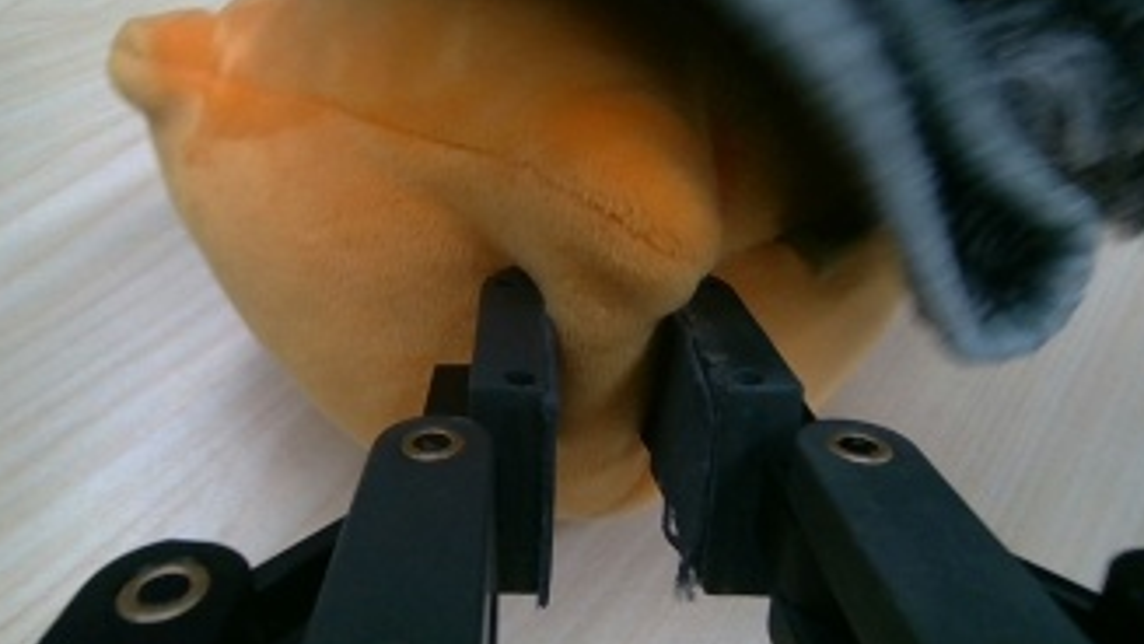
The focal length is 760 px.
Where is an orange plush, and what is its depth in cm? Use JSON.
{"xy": [439, 117], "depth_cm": 9.2}
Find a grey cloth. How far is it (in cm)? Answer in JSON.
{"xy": [1037, 96], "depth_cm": 8.6}
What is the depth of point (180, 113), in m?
0.107
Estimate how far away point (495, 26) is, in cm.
9.7
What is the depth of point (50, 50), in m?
0.221
